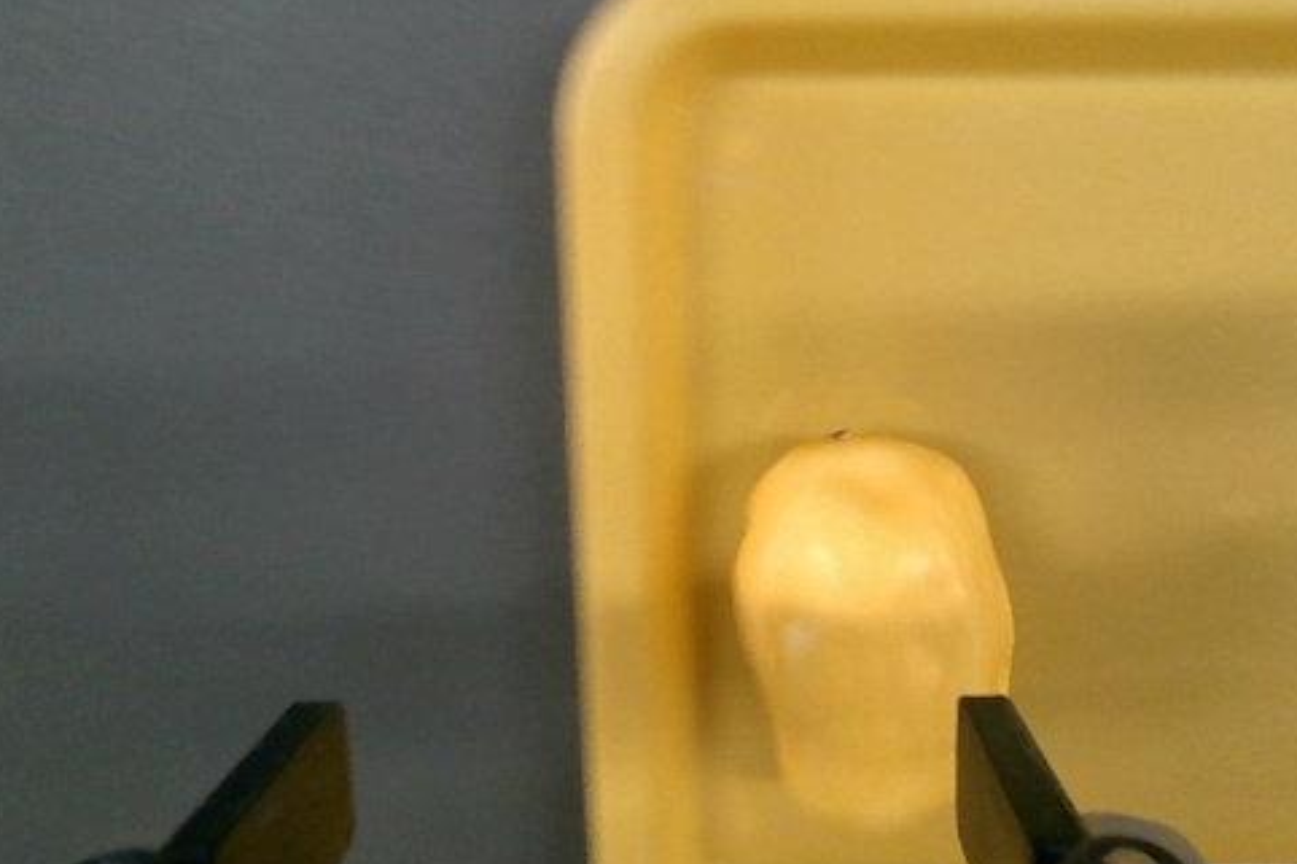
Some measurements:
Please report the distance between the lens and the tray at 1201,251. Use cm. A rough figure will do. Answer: About 25cm.
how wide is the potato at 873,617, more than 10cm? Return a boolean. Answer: False
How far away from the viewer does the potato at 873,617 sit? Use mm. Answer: About 202mm.
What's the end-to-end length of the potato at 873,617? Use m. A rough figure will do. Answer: About 0.08m.
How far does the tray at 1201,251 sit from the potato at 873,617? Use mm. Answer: About 124mm.
